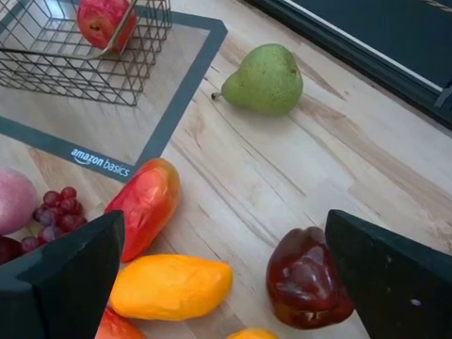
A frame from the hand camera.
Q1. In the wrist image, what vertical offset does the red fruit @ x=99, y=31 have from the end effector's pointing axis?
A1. up 8.7 cm

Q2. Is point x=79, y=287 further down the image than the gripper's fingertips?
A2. yes

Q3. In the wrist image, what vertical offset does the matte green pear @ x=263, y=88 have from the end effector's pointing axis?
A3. up 2.2 cm

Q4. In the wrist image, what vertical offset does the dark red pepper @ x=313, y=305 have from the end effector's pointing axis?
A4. down 12.3 cm

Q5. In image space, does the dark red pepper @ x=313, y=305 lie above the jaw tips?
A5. no

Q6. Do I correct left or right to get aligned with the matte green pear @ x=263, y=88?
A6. right

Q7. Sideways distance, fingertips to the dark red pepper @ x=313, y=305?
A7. right 7.7 cm

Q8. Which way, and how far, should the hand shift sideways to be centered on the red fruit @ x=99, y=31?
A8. left 14.4 cm

